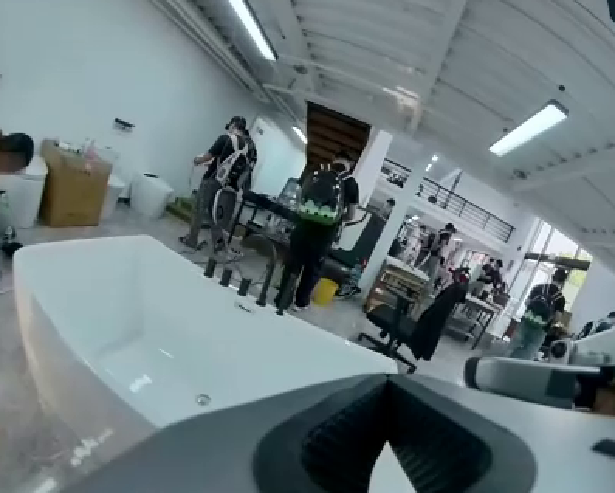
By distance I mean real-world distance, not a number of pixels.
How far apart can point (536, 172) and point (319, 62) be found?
3176 millimetres

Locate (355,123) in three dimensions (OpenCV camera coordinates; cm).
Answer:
(69.1, -204.9, 362.2)

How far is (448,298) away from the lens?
1379 mm

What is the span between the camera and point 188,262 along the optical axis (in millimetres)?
1142

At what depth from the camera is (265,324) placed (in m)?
0.972

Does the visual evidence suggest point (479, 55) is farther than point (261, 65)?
No

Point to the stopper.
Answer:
(205,399)

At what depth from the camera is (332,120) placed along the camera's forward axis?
378.0 cm

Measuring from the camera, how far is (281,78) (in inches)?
131.19

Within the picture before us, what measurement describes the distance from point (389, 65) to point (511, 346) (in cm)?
362.8

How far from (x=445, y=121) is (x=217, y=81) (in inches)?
135.40

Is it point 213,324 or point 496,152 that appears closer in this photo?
point 213,324

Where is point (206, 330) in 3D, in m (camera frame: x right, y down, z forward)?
(-0.461, 0.362, 1.036)

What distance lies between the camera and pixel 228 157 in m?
2.613

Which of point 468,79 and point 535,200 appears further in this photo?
point 535,200

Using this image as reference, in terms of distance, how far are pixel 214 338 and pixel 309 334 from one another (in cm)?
42.6

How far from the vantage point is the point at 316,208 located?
1.748 m

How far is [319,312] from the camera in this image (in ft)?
8.019
